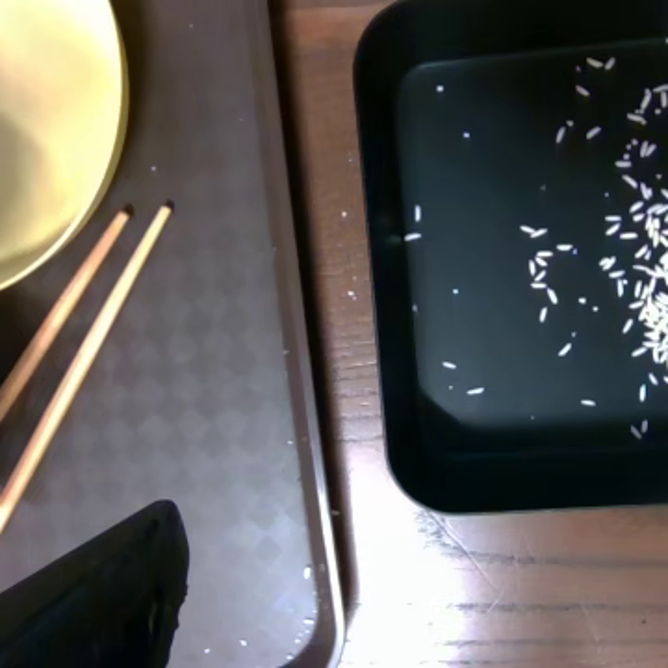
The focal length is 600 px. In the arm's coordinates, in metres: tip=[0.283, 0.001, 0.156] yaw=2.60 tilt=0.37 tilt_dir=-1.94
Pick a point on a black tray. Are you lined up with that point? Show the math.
Black tray: at (511, 448)
Going straight down, the gripper lands at: (452, 388)
Gap right in the image ≈ 0.026 m
Gap up in the image ≈ -0.026 m
Image right, in the arm's axes = (cos(yaw), sin(yaw)) = (cos(2.60), sin(2.60)) = (-0.857, 0.516)
Image up, in the arm's axes = (-sin(yaw), cos(yaw)) = (-0.516, -0.857)
Move = gap right × image right + gap up × image up = 0.026 × (-0.857, 0.516) + (-0.026) × (-0.516, -0.857) = (-0.009, 0.036) m
Target = tip + move = (0.283, 0.001) + (-0.009, 0.036) = (0.274, 0.037) m
Distance to move = √((-0.009)² + 0.036²) = 0.037 m
Lined up (within 0.02 m)? 0.037 ≥ 0.02, so no
